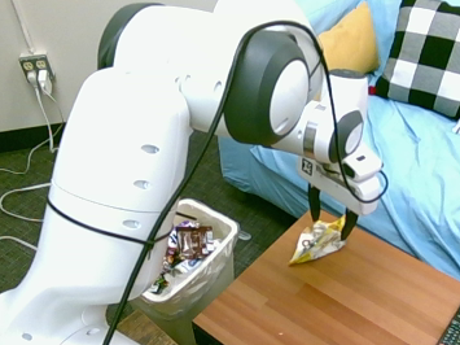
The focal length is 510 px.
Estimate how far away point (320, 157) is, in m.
0.849
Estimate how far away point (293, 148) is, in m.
0.862
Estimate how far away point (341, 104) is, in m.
0.838
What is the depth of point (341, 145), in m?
0.827
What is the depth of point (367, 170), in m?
0.924
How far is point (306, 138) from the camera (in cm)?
83.5
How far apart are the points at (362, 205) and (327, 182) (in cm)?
10.0
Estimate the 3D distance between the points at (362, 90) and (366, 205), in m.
0.212
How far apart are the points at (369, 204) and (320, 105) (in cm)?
22.0
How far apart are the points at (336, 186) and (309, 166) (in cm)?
8.2
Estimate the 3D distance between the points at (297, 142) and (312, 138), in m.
0.030
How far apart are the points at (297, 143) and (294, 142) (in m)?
0.005
